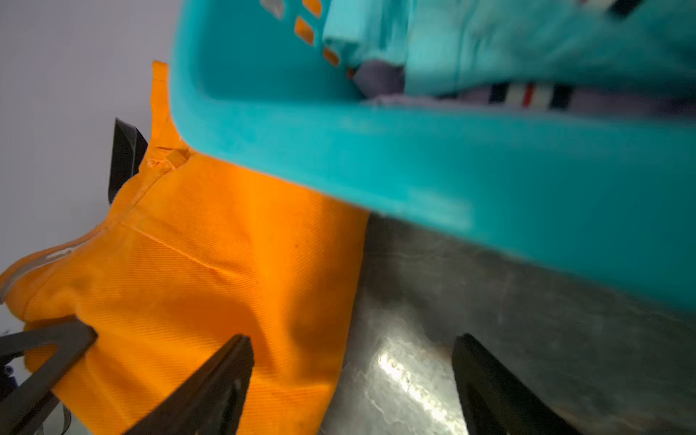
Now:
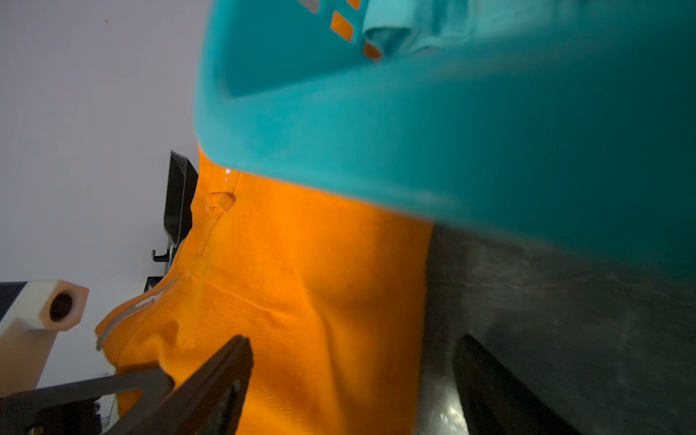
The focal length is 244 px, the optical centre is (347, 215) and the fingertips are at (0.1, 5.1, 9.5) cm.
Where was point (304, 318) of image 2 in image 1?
[255, 278]
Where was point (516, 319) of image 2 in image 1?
[437, 281]
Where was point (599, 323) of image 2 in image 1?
[490, 282]
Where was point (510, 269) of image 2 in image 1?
[435, 243]
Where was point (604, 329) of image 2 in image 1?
[493, 286]
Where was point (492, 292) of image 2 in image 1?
[421, 261]
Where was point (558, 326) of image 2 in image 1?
[465, 285]
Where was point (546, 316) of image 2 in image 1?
[457, 278]
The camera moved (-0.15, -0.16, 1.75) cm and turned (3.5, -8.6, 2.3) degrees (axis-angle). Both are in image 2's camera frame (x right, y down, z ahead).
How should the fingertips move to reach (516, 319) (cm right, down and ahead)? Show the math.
Match in image 1: (437, 281)
Lens distortion: small
Without the rotation = (437, 281) rotated by (-3.5, 8.6, -2.3) degrees = (487, 298)
Shift in x = 487 − 516 = -29 px
Pixels from centre = 487 − 347 = 140 px
Depth = (focal length × move right − pixels from centre × move ahead) ÷ shift = (244 × (-0.15) − 140 × 1.75) ÷ (-29) = (-36.6 − 245) ÷ (-29) = -281.6 ÷ (-29) = 9.7 cm
Right of the camera ≈ 6.8 cm
Down from the camera ≈ 3.9 cm
From the fingertips = (right, down, depth) − fingertips = (6.8, 3.9, 9.7) − (0.1, 5.1, 9.5) = (6.7, -1.2, 0.2) cm
Between the fingers? no
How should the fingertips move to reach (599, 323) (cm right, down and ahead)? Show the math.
Match in image 1: (490, 282)
Lens distortion: small
Without the rotation = (490, 282) rotated by (-3.5, 8.6, -2.3) degrees = (551, 299)
Shift in x = 551 − 599 = -48 px
Pixels from centre = 551 − 347 = 204 px
Depth = (focal length × move right − pixels from centre × move ahead) ÷ shift = (244 × (-0.15) − 204 × 1.75) ÷ (-48) = (-36.6 − 357) ÷ (-48) = -393.6 ÷ (-48) = 8.2 cm
Right of the camera ≈ 8.5 cm
Down from the camera ≈ 3.4 cm
From the fingertips = (right, down, depth) − fingertips = (8.5, 3.4, 8.2) − (0.1, 5.1, 9.5) = (8.4, -1.7, -1.3) cm
Between the fingers? no
